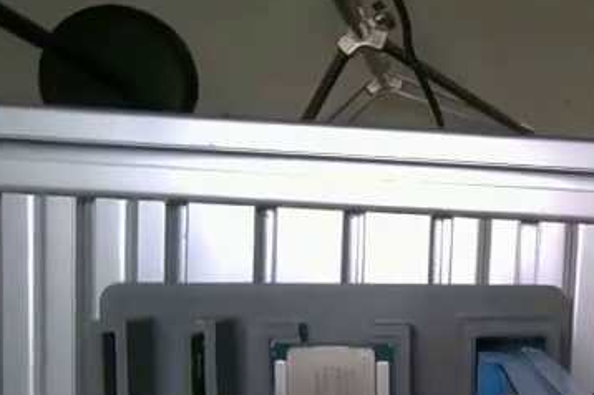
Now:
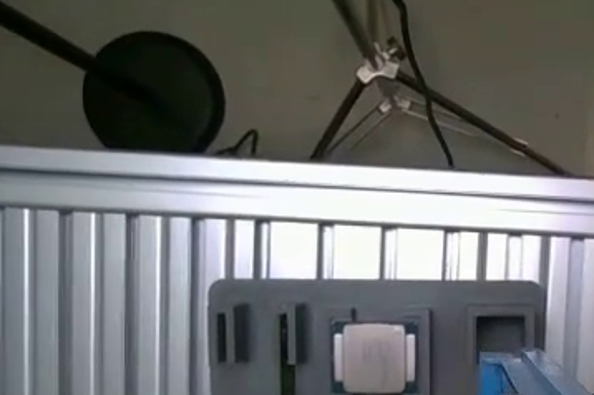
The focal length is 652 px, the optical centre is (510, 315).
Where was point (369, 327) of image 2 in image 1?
[324, 351]
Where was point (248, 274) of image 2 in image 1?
[157, 277]
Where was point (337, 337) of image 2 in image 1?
[279, 365]
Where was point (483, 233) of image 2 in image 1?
[485, 219]
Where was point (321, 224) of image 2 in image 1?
[259, 207]
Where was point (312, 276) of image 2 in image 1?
[248, 279]
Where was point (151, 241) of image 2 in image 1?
[20, 230]
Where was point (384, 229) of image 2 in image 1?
[347, 214]
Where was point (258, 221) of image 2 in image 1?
[170, 202]
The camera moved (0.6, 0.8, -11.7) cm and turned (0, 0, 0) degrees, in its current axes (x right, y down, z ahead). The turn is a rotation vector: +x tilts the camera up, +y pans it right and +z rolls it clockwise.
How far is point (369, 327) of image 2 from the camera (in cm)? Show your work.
In image 1: (324, 351)
Lens distortion: small
Without the rotation = (324, 351) rotated by (0, 0, 0) degrees = (324, 351)
Disparity in x = 324 − 369 = -45 px
Pixels from centre = 324 − 510 = -186 px
Depth = (focal length × move right − pixels from centre × move ahead) ÷ disparity = (652 × 0.6 − (-186) × (-11.7)) ÷ (-45) = (391.2 − 2176.2) ÷ (-45) = -1785 ÷ (-45) = 39.7 cm
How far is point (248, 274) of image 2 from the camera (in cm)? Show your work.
In image 1: (157, 277)
Lens distortion: small
Without the rotation = (157, 277) rotated by (0, 0, 0) degrees = (157, 277)
Disparity in x = 157 − 248 = -91 px
Pixels from centre = 157 − 510 = -353 px
Depth = (focal length × move right − pixels from centre × move ahead) ÷ disparity = (652 × 0.6 − (-353) × (-11.7)) ÷ (-91) = (391.2 − 4130.1) ÷ (-91) = -3738.9 ÷ (-91) = 41.1 cm
